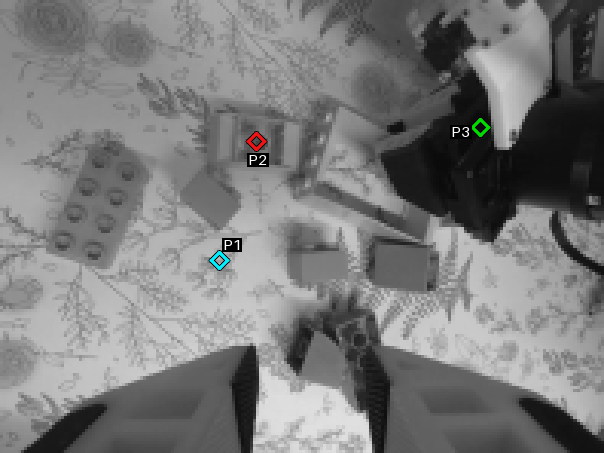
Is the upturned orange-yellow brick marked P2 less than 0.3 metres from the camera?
Yes.
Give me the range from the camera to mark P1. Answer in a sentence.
Looking through the camera, mark P1 is about 0.246 metres away.
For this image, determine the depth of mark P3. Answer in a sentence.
The range from the camera to mark P3 is 0.194 metres.
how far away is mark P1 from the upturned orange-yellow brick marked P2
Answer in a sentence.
A straight line from the upturned orange-yellow brick marked P2 to mark P1 would be 0.082 metres long.
